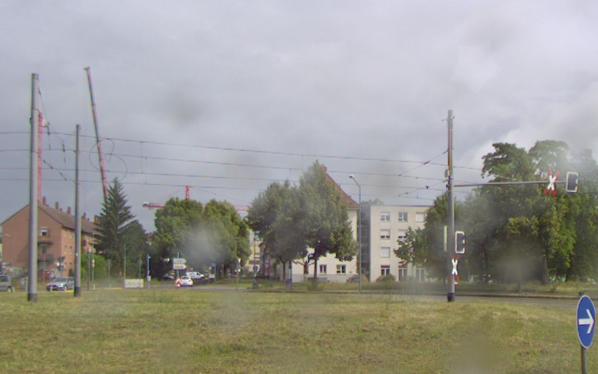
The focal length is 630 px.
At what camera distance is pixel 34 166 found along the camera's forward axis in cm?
2514

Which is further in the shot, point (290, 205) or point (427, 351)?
point (290, 205)

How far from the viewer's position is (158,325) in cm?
1143

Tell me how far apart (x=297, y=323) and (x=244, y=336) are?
254 cm

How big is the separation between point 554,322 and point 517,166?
3988cm

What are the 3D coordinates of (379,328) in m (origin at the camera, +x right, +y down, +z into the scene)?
(1.47, 2.46, 11.19)

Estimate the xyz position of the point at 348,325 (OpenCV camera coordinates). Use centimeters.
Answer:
(92, 244, 1135)

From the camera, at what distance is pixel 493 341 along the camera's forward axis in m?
9.76

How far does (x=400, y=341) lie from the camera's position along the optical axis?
9699mm

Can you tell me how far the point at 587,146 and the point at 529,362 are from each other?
5613 cm

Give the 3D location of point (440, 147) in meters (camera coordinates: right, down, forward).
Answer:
(6.73, -1.78, 29.86)

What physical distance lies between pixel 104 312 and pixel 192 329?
3773 mm

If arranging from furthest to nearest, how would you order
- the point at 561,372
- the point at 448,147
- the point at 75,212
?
the point at 75,212 → the point at 448,147 → the point at 561,372

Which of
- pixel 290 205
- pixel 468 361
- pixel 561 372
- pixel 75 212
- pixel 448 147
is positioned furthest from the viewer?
pixel 290 205

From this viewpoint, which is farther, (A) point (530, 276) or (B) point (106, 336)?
(A) point (530, 276)

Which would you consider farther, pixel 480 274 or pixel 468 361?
pixel 480 274

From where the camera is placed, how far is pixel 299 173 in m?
62.3

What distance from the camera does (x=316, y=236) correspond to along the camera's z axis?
6220 centimetres

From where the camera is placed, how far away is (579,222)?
63.3 m

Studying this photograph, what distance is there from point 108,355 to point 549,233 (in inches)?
1857

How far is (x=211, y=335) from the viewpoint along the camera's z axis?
31.4 ft

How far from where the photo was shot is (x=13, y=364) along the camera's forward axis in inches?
286

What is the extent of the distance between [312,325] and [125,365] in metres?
4.63
